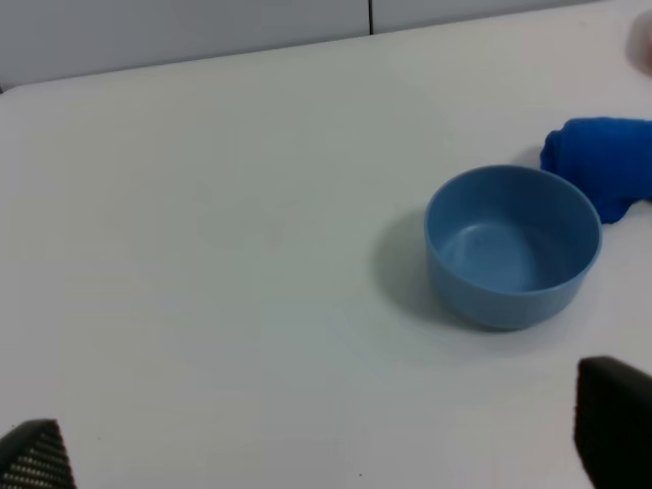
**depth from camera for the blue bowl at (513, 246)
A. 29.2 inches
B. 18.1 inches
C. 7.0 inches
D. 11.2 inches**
B

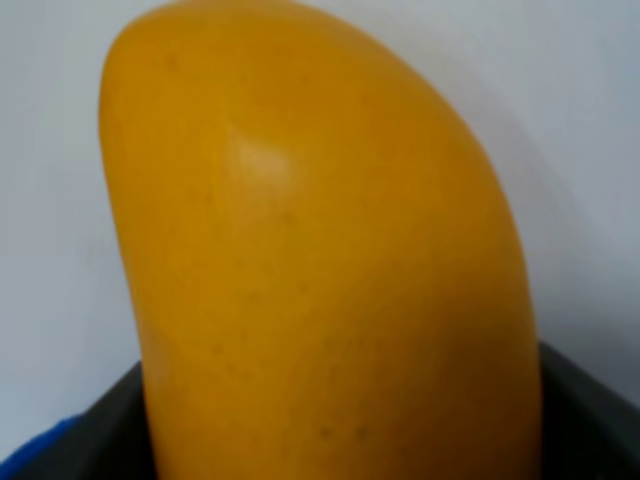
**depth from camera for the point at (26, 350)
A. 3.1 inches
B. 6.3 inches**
B

